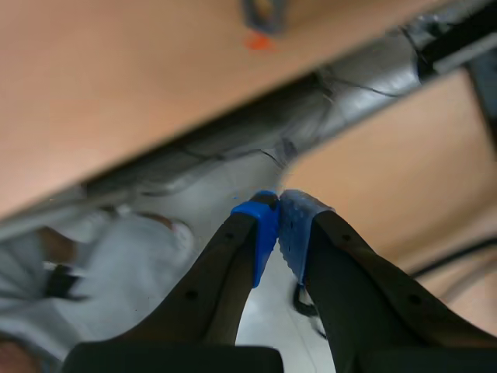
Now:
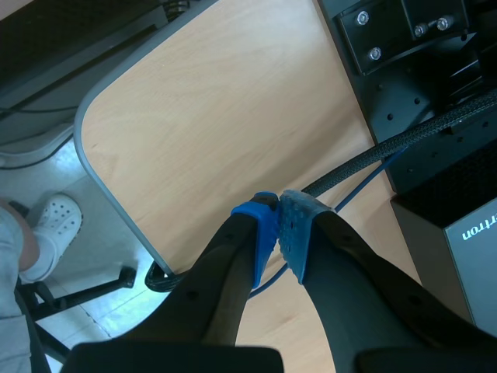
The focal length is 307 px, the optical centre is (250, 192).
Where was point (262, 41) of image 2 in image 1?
[428, 132]
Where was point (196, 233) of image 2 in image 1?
hidden
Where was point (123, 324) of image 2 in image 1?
hidden
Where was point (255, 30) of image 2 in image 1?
[424, 124]
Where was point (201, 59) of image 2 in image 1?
[379, 141]
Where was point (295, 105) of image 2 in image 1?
[448, 182]
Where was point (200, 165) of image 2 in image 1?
[362, 219]
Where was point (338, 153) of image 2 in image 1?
[481, 227]
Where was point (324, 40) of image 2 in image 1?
[481, 135]
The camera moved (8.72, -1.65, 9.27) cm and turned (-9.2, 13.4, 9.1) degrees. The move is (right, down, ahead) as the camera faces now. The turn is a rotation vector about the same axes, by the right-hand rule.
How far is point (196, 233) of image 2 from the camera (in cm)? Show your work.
Same point in image 1: hidden, so can't triangulate
Depth ≈ 29.3 cm
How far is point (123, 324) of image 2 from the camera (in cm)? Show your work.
Same point in image 1: hidden, so can't triangulate
Depth ≈ 109.2 cm
